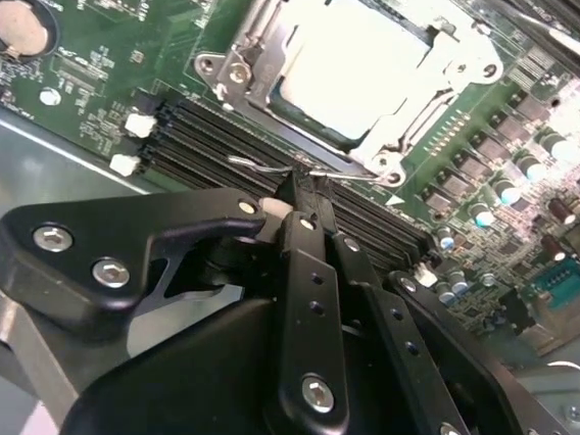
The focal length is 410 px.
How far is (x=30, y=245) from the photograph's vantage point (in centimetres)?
6.5

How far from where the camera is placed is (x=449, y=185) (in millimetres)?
178

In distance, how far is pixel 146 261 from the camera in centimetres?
7.6

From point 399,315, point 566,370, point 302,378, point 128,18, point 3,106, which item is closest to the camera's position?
point 302,378

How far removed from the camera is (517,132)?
0.536 ft

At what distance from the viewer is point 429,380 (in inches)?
3.04

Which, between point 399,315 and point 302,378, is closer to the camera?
point 302,378

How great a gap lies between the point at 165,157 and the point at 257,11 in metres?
0.073

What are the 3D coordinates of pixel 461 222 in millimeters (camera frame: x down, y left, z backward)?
(2, -82, -198)

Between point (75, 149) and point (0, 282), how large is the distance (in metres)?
0.128

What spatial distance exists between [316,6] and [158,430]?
0.443 feet

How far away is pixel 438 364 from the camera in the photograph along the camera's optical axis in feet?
0.332

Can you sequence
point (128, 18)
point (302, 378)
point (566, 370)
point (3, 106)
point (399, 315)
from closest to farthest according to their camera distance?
point (302, 378)
point (399, 315)
point (128, 18)
point (3, 106)
point (566, 370)

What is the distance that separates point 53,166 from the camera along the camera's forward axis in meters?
0.169

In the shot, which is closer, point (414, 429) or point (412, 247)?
point (414, 429)

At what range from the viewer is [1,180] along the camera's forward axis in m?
0.174

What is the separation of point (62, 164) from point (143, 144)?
40 mm

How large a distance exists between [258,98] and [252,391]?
12.0cm

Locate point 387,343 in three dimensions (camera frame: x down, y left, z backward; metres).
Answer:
(0.026, -0.020, -0.083)

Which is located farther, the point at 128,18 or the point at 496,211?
the point at 496,211

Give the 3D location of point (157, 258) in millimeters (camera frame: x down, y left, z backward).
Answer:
(9, 28, -86)

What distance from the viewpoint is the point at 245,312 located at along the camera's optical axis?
0.267ft

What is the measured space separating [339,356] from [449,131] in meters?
0.130
